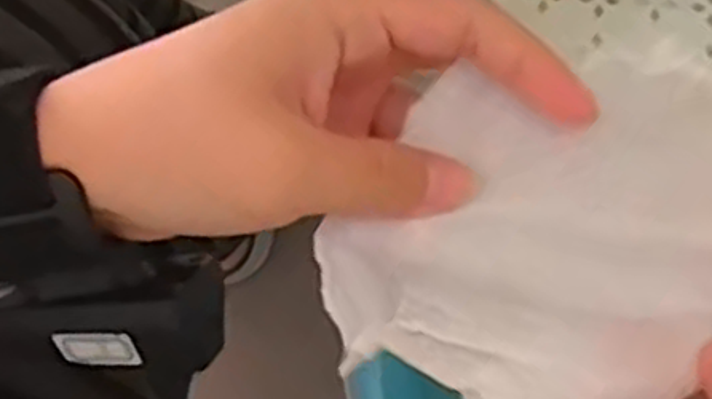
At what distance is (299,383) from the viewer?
0.838 m

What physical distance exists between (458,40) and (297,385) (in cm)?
62.0

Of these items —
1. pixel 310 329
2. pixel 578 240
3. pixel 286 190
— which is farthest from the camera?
pixel 310 329

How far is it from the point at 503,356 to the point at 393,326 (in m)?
0.035

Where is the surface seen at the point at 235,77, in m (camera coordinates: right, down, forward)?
(-0.030, -0.030, 0.246)

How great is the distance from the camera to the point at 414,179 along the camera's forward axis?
0.253 m

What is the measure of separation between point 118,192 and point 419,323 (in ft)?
0.312

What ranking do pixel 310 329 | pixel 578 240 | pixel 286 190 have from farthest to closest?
pixel 310 329
pixel 578 240
pixel 286 190

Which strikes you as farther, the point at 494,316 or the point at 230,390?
the point at 230,390

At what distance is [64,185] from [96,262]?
0.095 ft

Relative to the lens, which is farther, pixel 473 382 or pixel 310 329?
pixel 310 329

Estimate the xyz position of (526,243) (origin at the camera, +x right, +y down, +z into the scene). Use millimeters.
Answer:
(46, 12, 263)

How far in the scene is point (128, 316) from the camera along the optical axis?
28.9 cm

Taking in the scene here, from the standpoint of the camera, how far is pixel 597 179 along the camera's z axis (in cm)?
26.9

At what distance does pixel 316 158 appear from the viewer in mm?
239

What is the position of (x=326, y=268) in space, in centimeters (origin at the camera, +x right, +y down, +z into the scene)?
(-0.8, 1.9, 27.7)

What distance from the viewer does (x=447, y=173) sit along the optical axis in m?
0.260

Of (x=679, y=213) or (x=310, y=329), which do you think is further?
(x=310, y=329)

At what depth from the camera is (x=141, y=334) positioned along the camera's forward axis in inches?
11.49

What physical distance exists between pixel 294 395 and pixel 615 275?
0.593m

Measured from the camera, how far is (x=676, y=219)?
26.9 centimetres

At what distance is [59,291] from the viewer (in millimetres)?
290
